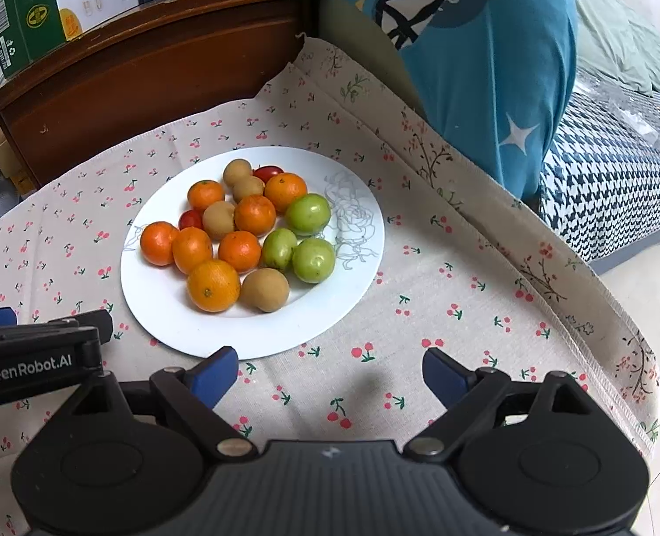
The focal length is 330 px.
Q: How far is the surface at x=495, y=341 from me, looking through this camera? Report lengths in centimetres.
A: 19.4
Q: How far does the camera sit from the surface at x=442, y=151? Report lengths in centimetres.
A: 20.4
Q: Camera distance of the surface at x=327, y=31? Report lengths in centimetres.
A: 31.7
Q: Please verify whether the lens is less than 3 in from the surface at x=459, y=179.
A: no
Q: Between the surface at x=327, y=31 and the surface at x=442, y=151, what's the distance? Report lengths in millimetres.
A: 246
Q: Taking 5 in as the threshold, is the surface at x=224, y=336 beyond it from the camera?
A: yes
